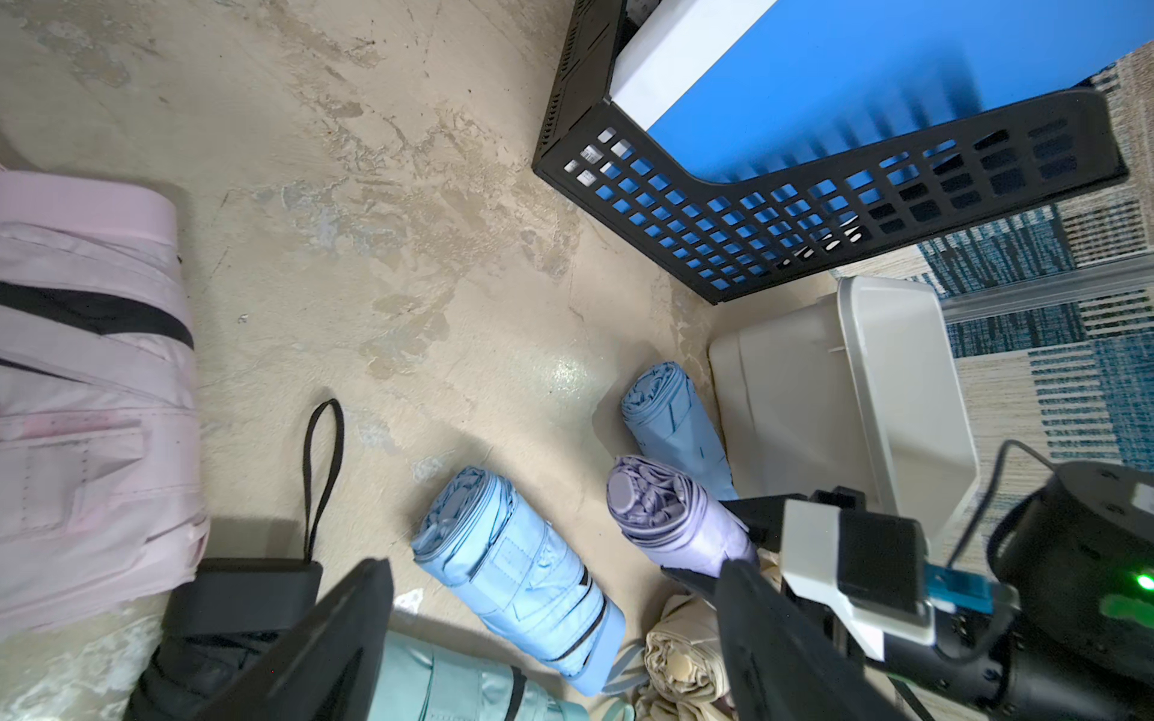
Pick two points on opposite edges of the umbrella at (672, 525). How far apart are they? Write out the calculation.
Real size ≈ 4.7 cm
Opposite edges: (646, 555), (704, 489)
Size in the image = √((704 - 646)² + (555 - 489)²) = 88 px
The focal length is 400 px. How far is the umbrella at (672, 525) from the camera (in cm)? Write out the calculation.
Depth = focal length × real size / size in the image = 400 × 4.7 / 88 = 21.4 cm
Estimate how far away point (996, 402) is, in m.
0.642
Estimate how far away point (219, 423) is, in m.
0.194
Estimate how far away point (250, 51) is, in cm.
23.2
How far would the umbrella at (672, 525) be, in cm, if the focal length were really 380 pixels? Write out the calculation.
Depth = focal length × real size / size in the image = 380 × 4.7 / 88 = 20.3 cm
